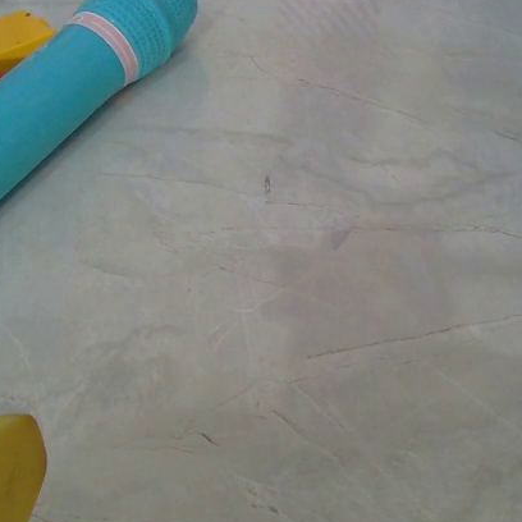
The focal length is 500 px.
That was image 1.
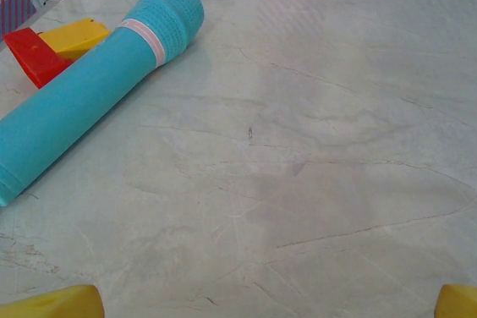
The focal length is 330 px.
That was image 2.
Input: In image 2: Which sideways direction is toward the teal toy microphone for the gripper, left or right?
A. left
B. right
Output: A.
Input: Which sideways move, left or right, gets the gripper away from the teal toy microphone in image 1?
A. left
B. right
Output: B.
